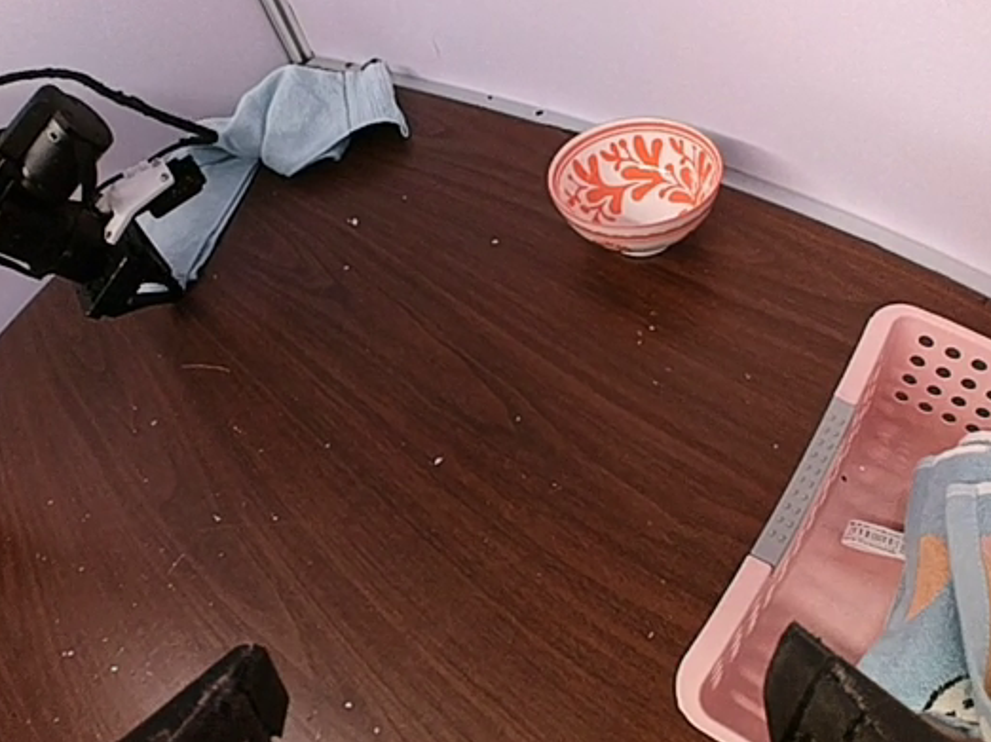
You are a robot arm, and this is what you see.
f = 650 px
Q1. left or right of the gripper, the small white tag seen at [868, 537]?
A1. right

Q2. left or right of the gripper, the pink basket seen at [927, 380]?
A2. right

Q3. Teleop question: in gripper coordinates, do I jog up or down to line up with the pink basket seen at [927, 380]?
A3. down

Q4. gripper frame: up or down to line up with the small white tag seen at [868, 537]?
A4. down

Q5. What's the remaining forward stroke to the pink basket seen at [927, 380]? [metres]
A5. about 0.187 metres

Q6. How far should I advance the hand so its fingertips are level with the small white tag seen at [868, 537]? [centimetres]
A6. about 15.3 centimetres

